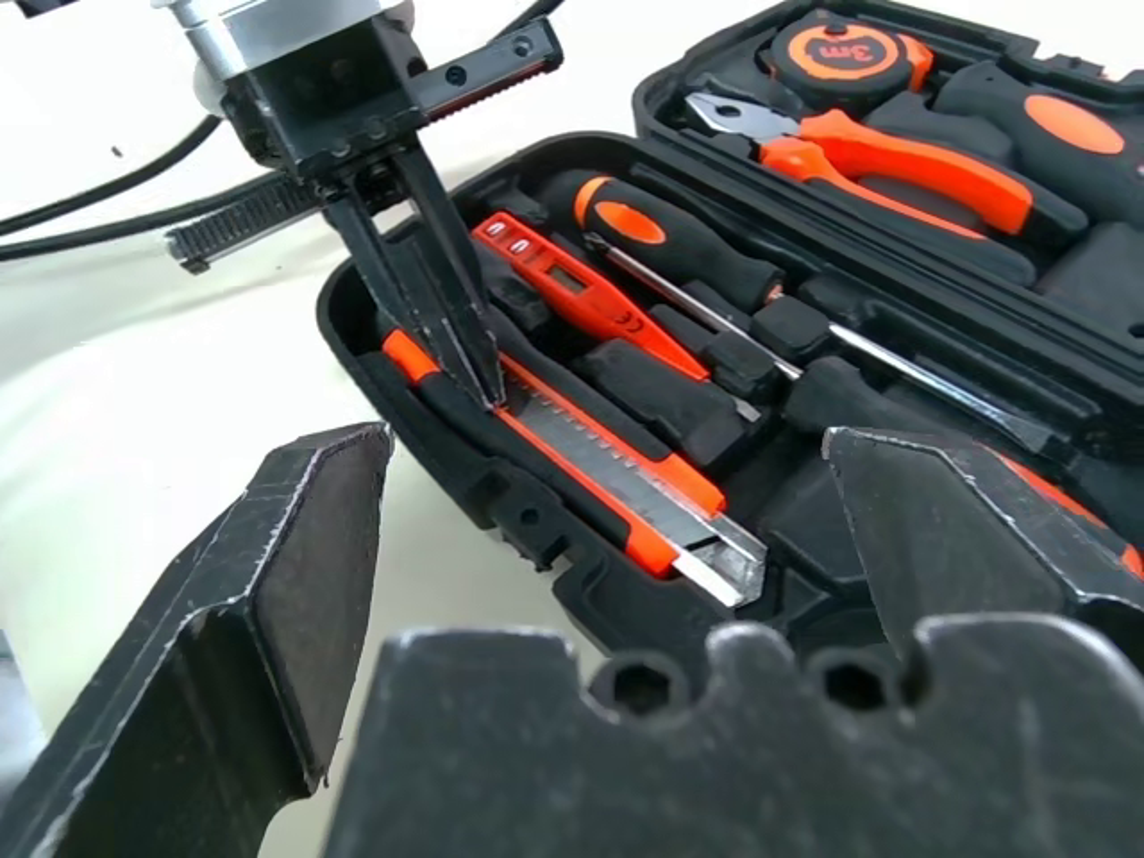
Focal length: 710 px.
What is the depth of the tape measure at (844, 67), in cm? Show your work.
Physical span ≈ 6.3 cm
Edge pixels: (770, 45), (918, 89)
Span in pixels = √((918 - 770)² + (89 - 45)²) = 154 px
Depth = focal length × physical span / span in pixels = 710 × 6.3 / 154 = 29.0 cm
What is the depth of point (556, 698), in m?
0.047
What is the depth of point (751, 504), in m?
0.189
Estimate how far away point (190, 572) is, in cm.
6.3
